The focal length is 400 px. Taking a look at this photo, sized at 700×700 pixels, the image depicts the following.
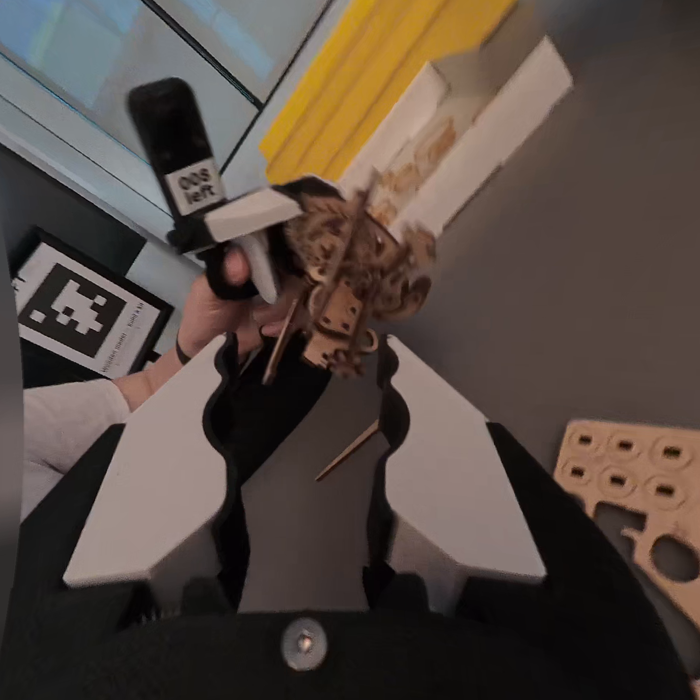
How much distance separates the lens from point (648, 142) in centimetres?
20.8

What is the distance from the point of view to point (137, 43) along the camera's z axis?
220.1cm

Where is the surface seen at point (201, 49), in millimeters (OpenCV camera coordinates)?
(-867, -1707, 2269)

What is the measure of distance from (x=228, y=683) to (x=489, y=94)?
1.358ft

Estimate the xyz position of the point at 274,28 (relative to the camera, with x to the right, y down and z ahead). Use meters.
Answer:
(-0.457, -1.833, 2.327)

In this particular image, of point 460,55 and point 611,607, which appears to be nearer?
point 611,607

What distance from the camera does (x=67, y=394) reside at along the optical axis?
38.4 centimetres

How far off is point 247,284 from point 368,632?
213 mm

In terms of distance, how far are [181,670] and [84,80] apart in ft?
10.157

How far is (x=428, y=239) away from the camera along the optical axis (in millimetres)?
185

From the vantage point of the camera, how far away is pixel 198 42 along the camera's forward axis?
7.427ft

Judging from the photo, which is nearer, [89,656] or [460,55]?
[89,656]

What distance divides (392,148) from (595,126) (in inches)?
9.13

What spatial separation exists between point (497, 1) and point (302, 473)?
1.495ft

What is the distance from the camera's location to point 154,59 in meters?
2.251

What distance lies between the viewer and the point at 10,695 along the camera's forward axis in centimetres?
4.3

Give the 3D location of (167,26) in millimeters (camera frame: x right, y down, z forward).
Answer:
(-1037, -1794, 2199)

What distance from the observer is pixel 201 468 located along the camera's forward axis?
0.076 metres

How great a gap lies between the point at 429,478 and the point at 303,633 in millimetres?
38

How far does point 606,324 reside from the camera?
175 millimetres
